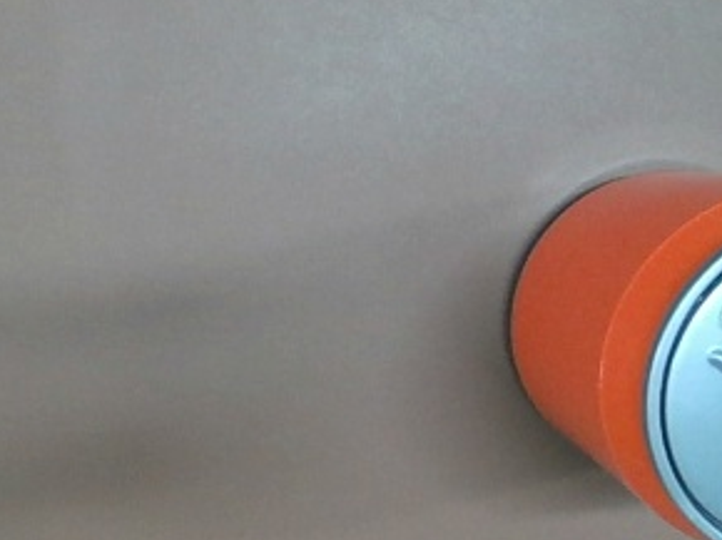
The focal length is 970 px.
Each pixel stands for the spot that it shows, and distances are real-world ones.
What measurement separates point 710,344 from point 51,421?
0.396 metres

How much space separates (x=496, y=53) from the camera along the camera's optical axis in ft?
1.987

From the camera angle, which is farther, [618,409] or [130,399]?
[130,399]

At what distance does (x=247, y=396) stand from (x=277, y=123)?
0.174 meters

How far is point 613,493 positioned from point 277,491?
21.9 cm

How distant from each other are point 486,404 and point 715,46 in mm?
255

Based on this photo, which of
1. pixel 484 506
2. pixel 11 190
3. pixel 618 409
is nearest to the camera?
pixel 618 409

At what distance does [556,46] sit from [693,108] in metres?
0.091

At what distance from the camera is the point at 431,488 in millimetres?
633

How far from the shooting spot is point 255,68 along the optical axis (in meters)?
0.593

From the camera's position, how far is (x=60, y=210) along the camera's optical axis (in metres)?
0.591

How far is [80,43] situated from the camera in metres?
0.580

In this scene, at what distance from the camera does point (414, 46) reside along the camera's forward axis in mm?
601

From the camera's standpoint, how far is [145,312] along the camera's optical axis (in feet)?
1.978

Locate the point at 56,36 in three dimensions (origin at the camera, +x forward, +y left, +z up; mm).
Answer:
(578, 186, 143)

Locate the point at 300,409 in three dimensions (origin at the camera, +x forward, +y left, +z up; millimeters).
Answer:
(619, 40, -90)

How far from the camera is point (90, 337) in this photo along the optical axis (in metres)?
0.602

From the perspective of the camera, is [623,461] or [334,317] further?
[334,317]

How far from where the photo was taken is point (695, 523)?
1.434 ft

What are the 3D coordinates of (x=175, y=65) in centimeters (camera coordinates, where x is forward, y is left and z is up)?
(58.8, 11.4, 12.4)

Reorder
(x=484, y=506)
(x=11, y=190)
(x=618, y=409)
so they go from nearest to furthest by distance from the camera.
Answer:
(x=618, y=409) → (x=11, y=190) → (x=484, y=506)

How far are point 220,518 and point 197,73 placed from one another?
11.28 inches
